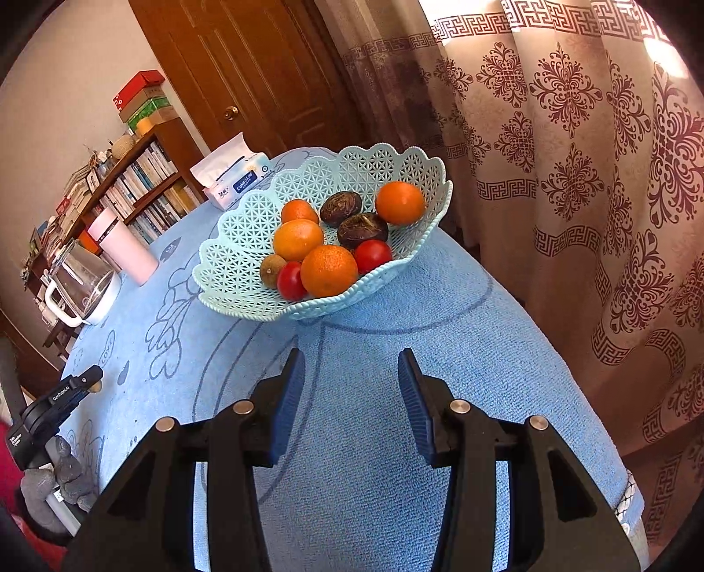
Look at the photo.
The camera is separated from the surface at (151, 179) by 100.3cm.
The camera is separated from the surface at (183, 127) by 97.8cm.
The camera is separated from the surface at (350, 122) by 111.9cm.
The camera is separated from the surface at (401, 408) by 12.3cm.
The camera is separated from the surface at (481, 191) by 57.2cm.
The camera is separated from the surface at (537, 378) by 10.6cm.
